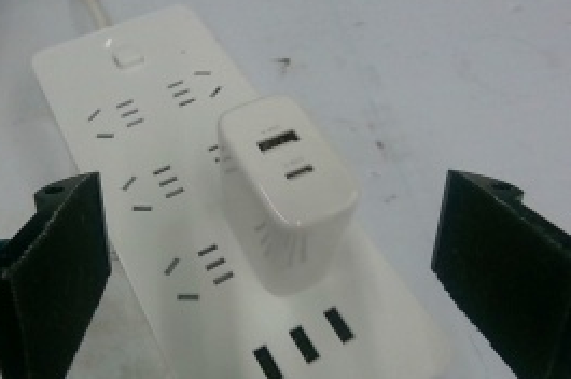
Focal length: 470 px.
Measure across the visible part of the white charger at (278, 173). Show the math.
Physical size ≈ 5.9 cm
Edges: (244, 105), (326, 269)
Apparent size = √((326 - 244)² + (269 - 105)²) = 183 px
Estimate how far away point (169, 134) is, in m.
0.202
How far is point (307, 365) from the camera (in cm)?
15.4
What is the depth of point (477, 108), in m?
0.249
